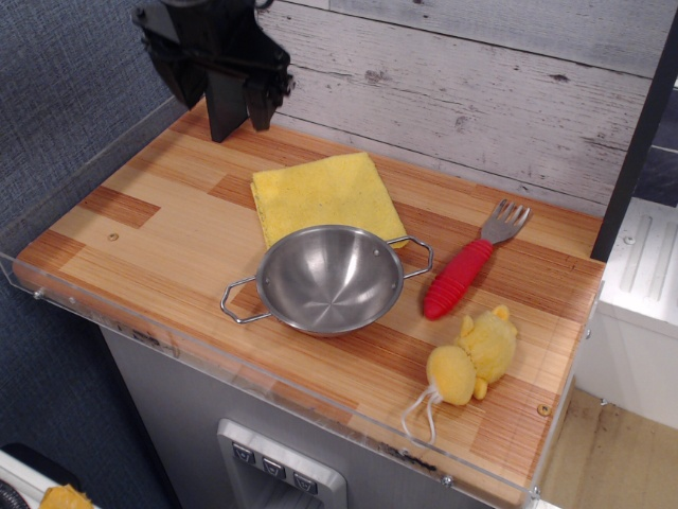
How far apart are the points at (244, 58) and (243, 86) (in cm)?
1.9
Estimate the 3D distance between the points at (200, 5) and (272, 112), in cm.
9.8
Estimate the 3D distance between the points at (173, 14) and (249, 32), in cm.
4.5
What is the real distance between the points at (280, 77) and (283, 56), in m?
0.017
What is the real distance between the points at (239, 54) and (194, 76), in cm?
7.2
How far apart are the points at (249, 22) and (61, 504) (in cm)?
27.4
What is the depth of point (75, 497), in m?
0.258
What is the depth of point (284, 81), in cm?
38.4
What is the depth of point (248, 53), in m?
0.372
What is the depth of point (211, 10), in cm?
35.1
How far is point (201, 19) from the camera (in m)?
0.352
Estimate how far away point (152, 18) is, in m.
0.391
